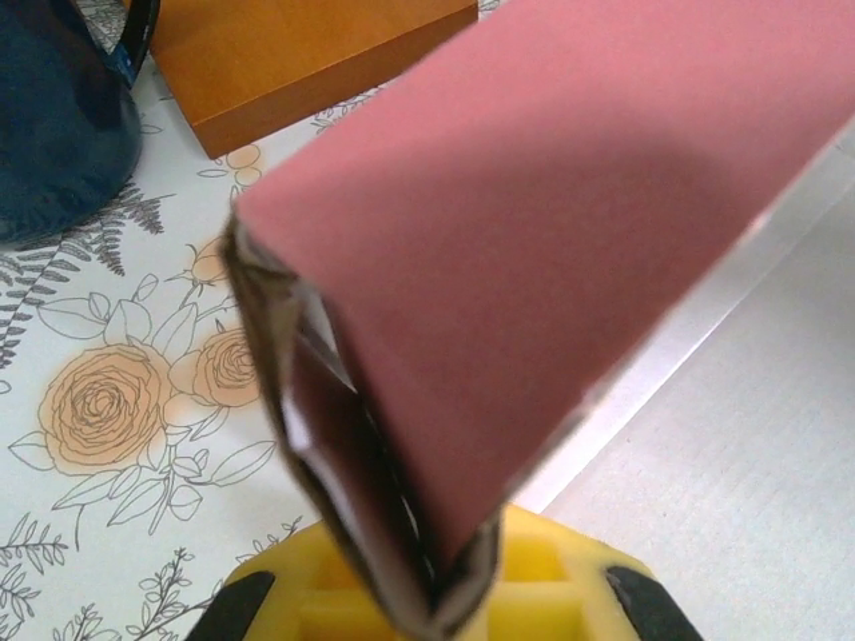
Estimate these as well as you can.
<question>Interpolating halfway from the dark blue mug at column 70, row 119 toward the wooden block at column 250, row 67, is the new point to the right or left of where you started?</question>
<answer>Right.</answer>
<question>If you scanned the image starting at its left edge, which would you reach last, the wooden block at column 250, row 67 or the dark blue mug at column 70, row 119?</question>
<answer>The wooden block.</answer>
